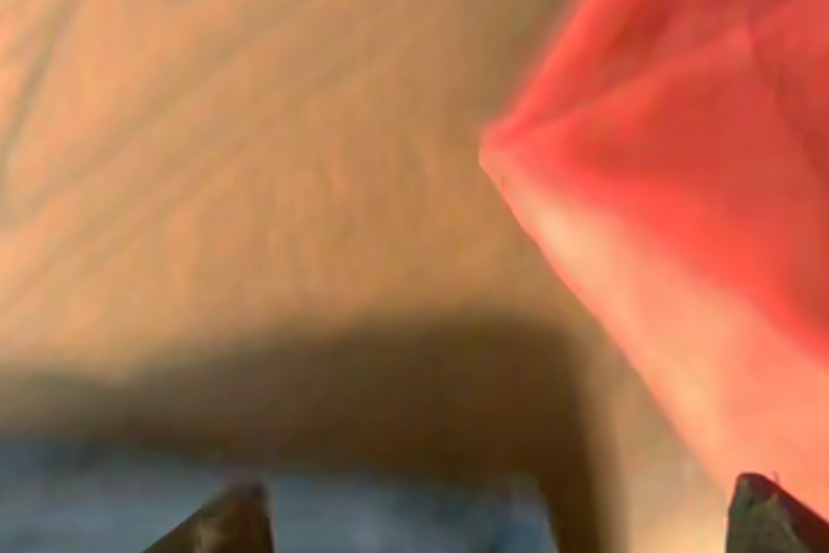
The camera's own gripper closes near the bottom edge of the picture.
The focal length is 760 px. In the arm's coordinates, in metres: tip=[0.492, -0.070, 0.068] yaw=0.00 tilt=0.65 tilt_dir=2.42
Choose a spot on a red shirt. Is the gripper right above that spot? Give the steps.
Red shirt: at (759, 195)
Going straight down, the gripper lands at: (669, 424)
Gap right in the image ≈ 0.021 m
Gap up in the image ≈ 0.046 m
Image right, in the arm's axes = (cos(yaw), sin(yaw)) = (cos(0.00), sin(0.00)) = (1.000, 0.000)
Image up, in the arm's axes = (-sin(yaw), cos(yaw)) = (0.000, 1.000)
Move = gap right × image right + gap up × image up = 0.021 × (1.000, 0.000) + 0.046 × (0.000, 1.000) = (0.021, 0.046) m
New position = tip + move = (0.492, -0.070) + (0.021, 0.046) = (0.513, -0.024) m
Distance to move = √(0.021² + 0.046²) = 0.051 m
Lined up (within 0.02 m)? 0.051 ≥ 0.02, so no
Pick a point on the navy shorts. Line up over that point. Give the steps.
Navy shorts: at (33, 547)
Going straight down, the gripper lands at: (669, 424)
Gap right in the image ≈ -0.248 m
Gap up in the image ≈ -0.080 m
Image right, in the arm's axes = (cos(yaw), sin(yaw)) = (cos(0.00), sin(0.00)) = (1.000, 0.000)
Image up, in the arm's axes = (-sin(yaw), cos(yaw)) = (0.000, 1.000)
Move = gap right × image right + gap up × image up = -0.248 × (1.000, 0.000) + (-0.080) × (0.000, 1.000) = (-0.248, -0.080) m
New position = tip + move = (0.492, -0.070) + (-0.248, -0.080) = (0.244, -0.150) m
Distance to move = √((-0.248)² + (-0.080)²) = 0.261 m
Lined up before moving (within 0.02 m)? 0.261 ≥ 0.02, so no
